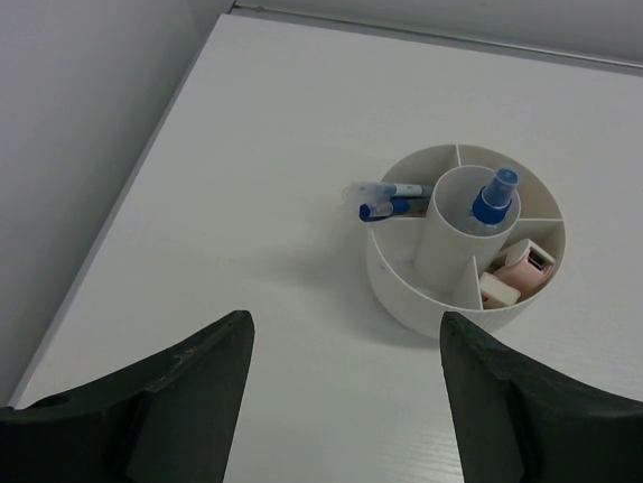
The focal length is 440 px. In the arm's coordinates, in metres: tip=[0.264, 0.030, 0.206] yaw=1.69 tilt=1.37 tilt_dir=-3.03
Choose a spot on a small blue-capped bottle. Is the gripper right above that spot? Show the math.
Small blue-capped bottle: at (491, 204)
Going straight down, the gripper lands at: (345, 420)
Offset right in the image ≈ 0.092 m
Offset up in the image ≈ 0.114 m
Image right, in the arm's axes = (cos(yaw), sin(yaw)) = (cos(1.69), sin(1.69)) = (-0.119, 0.993)
Image up, in the arm's axes = (-sin(yaw), cos(yaw)) = (-0.993, -0.119)
Move = offset right * image right + offset up * image up = 0.092 * (-0.119, 0.993) + 0.114 * (-0.993, -0.119) = (-0.124, 0.078) m
New position = tip + move = (0.264, 0.030) + (-0.124, 0.078) = (0.140, 0.108) m
Distance to move = sqrt((-0.124)^2 + 0.078^2) = 0.146 m
Lined up (within 0.02 m)? 0.146 >= 0.02, so no
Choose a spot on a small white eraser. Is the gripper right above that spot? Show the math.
Small white eraser: at (496, 294)
Going straight down, the gripper lands at: (345, 420)
Offset right in the image ≈ 0.107 m
Offset up in the image ≈ 0.075 m
Image right, in the arm's axes = (cos(yaw), sin(yaw)) = (cos(1.69), sin(1.69)) = (-0.119, 0.993)
Image up, in the arm's axes = (-sin(yaw), cos(yaw)) = (-0.993, -0.119)
Move = offset right * image right + offset up * image up = 0.107 * (-0.119, 0.993) + 0.075 * (-0.993, -0.119) = (-0.087, 0.097) m
New position = tip + move = (0.264, 0.030) + (-0.087, 0.097) = (0.177, 0.127) m
Distance to move = sqrt((-0.087)^2 + 0.097^2) = 0.130 m
Lined up (within 0.02 m)? 0.130 >= 0.02, so no
